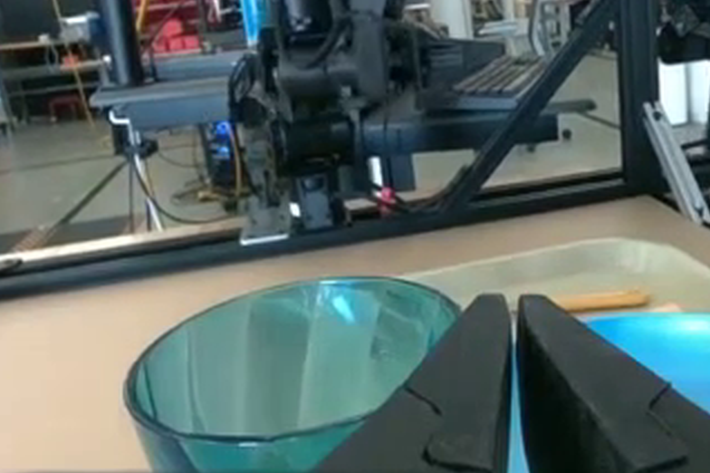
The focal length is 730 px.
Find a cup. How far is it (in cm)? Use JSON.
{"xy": [295, 375], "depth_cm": 23.5}
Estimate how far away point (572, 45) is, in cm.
80.0
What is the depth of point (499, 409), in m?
0.070
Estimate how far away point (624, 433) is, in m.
0.064
